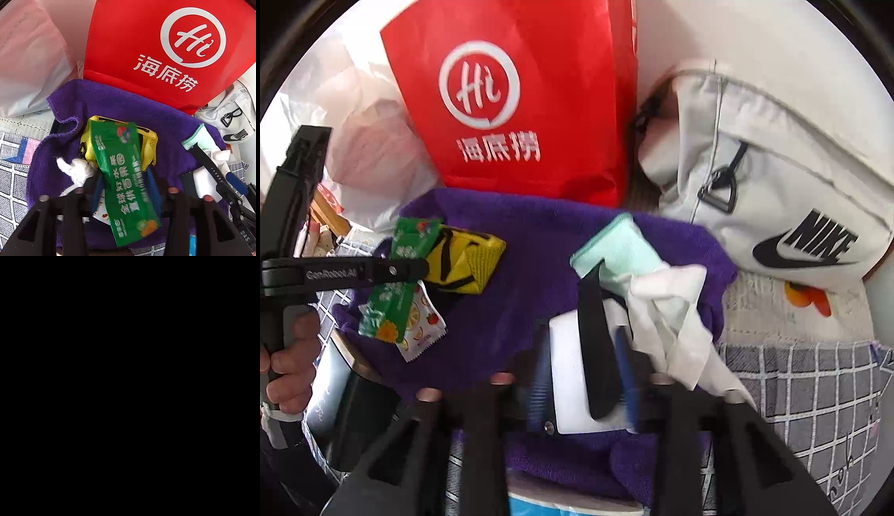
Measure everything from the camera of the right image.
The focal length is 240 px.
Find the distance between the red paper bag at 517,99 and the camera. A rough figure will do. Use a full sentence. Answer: Looking through the camera, the red paper bag at 517,99 is about 15 cm away.
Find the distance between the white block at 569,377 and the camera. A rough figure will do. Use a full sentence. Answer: Looking through the camera, the white block at 569,377 is about 13 cm away.
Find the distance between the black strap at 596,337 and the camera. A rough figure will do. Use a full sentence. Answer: Looking through the camera, the black strap at 596,337 is about 13 cm away.
